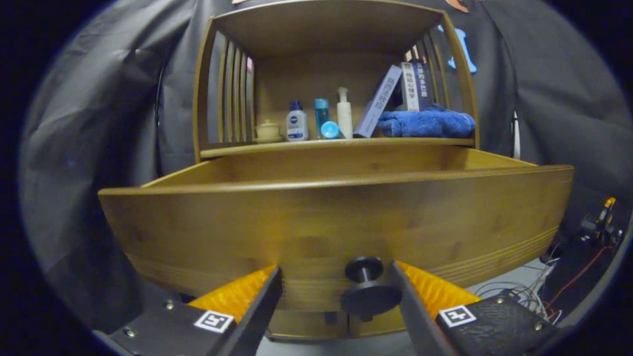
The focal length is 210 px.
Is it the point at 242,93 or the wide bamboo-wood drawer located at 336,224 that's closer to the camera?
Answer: The wide bamboo-wood drawer located at 336,224.
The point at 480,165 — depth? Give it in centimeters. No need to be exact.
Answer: 27 cm.
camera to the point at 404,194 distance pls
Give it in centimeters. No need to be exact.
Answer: 12 cm.
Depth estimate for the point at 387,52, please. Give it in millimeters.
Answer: 604 mm.
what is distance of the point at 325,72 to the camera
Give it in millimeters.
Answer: 645 mm.
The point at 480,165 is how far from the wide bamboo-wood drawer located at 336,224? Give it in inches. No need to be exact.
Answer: 12 in.
